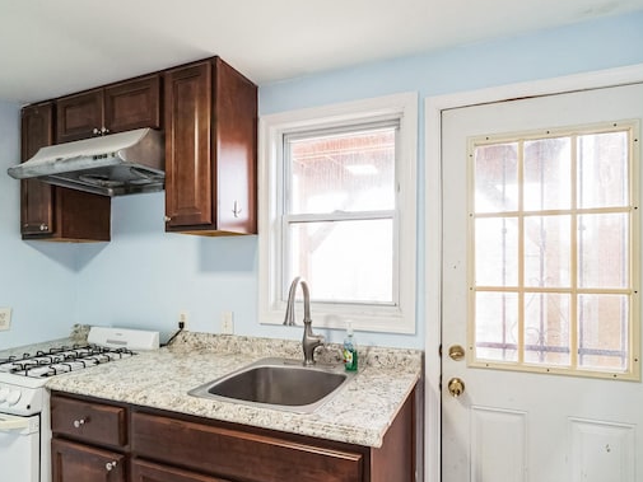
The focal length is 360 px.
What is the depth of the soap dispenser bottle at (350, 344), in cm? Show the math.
Endpoints: (347, 322), (352, 372)
Physical size ≈ 21.6 cm
Size in the image = √((352 - 347)² + (372 - 322)²) = 50 px
Depth = focal length × physical size / size in the image = 360 × 21.6 / 50 = 155.5 cm
